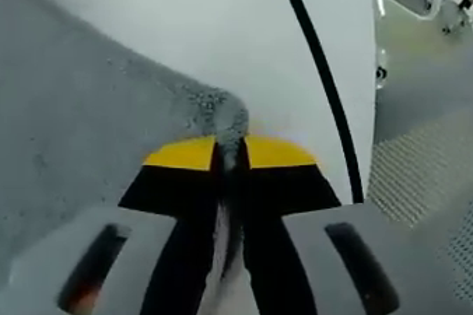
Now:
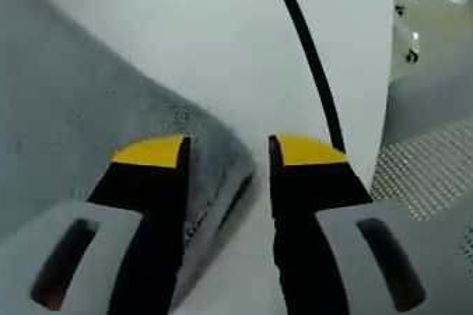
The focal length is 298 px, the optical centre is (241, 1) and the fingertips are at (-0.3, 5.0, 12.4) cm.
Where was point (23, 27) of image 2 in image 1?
[25, 29]
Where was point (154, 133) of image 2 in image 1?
[183, 133]
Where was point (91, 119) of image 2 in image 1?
[111, 122]
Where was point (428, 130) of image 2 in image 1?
[405, 136]
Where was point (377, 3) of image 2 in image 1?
[358, 21]
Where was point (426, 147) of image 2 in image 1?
[404, 152]
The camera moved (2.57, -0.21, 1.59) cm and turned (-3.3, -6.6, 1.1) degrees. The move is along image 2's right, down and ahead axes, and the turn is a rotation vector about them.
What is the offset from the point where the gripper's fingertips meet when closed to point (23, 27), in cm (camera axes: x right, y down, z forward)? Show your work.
In image 1: (25, 29)
Lens distortion: too large to triangulate
Depth ≈ 16.1 cm
Right of the camera ≈ -14.7 cm
Down from the camera ≈ 1.7 cm
Offset = (right, down, depth) − fingertips = (-14.7, 1.7, 16.1) − (-0.3, 5.0, 12.4) = (-14.4, -3.3, 3.7) cm
If I closed now, would that point be between the fingertips? no
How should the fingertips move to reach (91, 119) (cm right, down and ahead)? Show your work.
In image 1: (111, 122)
Lens distortion: too large to triangulate
Depth ≈ 13.3 cm
Right of the camera ≈ -7.8 cm
Down from the camera ≈ 6.2 cm
Offset = (right, down, depth) − fingertips = (-7.8, 6.2, 13.3) − (-0.3, 5.0, 12.4) = (-7.5, 1.2, 0.9) cm
If I closed now, would that point be between the fingertips? no
